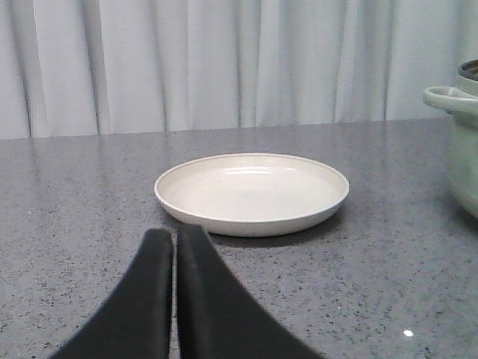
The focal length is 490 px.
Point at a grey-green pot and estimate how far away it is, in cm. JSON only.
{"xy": [474, 103], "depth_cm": 38.1}
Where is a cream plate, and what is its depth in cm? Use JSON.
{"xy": [242, 194], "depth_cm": 53.4}
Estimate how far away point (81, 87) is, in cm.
85.6
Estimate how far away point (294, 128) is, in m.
0.82
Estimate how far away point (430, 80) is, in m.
0.81
